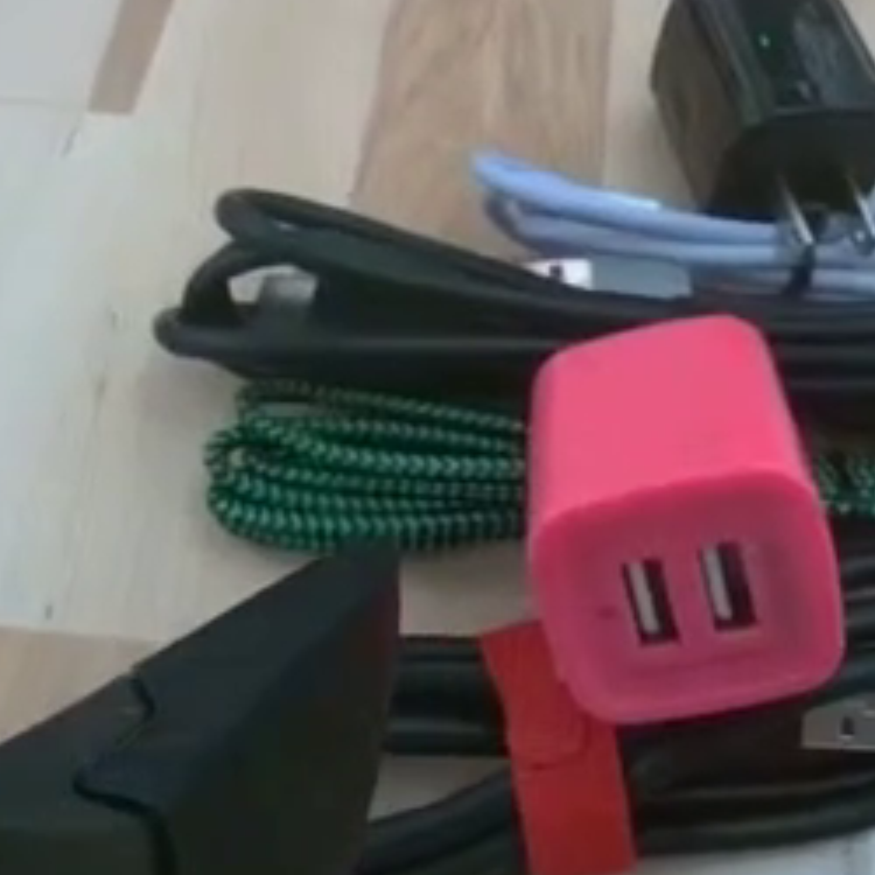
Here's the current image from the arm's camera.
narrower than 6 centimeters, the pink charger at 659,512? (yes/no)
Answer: yes
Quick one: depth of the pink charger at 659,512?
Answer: About 12.2 centimeters from the camera.
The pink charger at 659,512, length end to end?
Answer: Approximately 4.9 centimeters.
